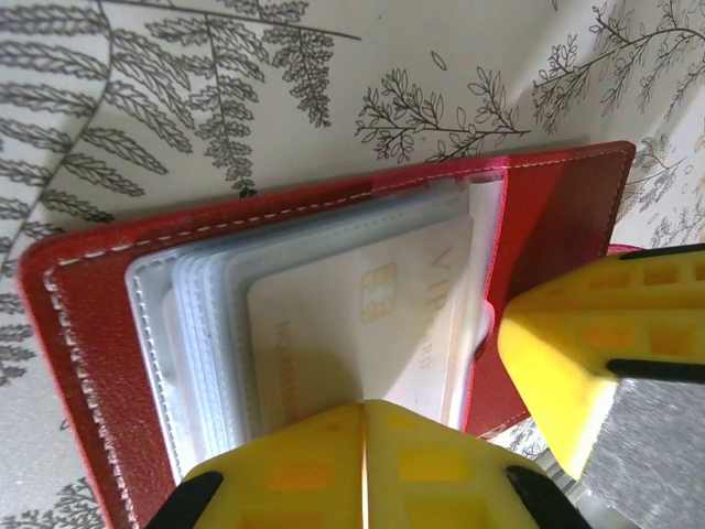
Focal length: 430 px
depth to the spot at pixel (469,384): 130 mm
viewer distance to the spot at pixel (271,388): 77 mm
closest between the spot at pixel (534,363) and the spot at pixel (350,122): the spot at pixel (350,122)
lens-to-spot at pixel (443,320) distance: 104 mm
